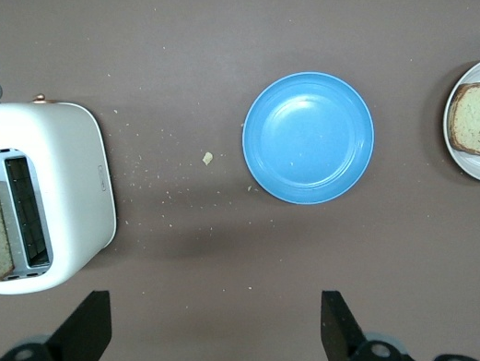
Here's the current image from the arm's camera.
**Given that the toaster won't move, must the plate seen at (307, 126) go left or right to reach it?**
left

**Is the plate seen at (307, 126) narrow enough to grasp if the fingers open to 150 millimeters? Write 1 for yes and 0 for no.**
0

